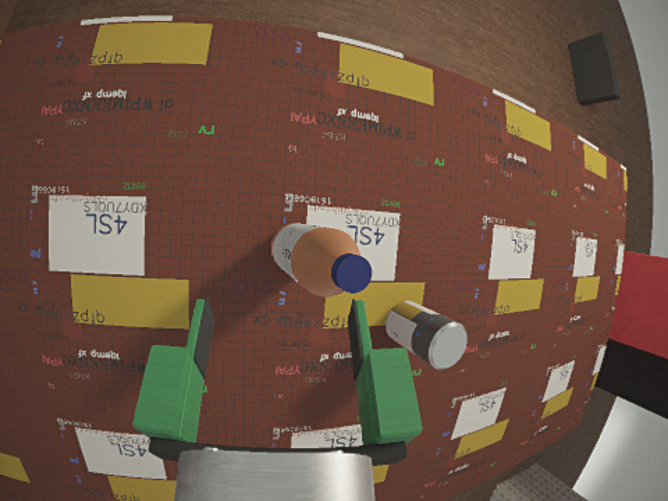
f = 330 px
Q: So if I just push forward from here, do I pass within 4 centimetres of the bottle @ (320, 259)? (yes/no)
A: no
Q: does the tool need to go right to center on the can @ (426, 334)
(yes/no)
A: yes
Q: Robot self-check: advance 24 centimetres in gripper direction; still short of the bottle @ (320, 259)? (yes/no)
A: no
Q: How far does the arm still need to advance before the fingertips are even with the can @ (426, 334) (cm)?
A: about 12.0 centimetres
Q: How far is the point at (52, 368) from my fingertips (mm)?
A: about 446 millimetres
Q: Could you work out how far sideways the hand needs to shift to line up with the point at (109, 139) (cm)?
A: 23.4 centimetres to the left
